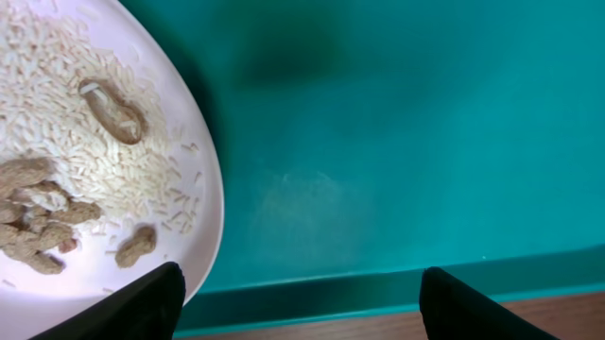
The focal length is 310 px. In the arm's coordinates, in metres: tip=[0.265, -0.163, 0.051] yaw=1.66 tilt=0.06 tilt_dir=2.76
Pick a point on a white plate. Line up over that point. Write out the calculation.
White plate: pixel (44, 298)
Going straight down, the gripper lands at: (298, 195)
Error right in the image ≈ -0.137 m
Error up in the image ≈ -0.060 m
Image right, in the arm's axes = (cos(yaw), sin(yaw)) = (cos(1.66), sin(1.66)) = (-0.089, 0.996)
Image up, in the arm's axes = (-sin(yaw), cos(yaw)) = (-0.996, -0.089)
Move = error right × image right + error up × image up = -0.137 × (-0.089, 0.996) + (-0.060) × (-0.996, -0.089) = (0.072, -0.131) m
Goal = tip + move = (0.265, -0.163) + (0.072, -0.131) = (0.337, -0.294) m
Distance to move = √(0.072² + (-0.131)²) = 0.149 m
Lined up already (within 0.02 m)? 0.149 ≥ 0.02, so no
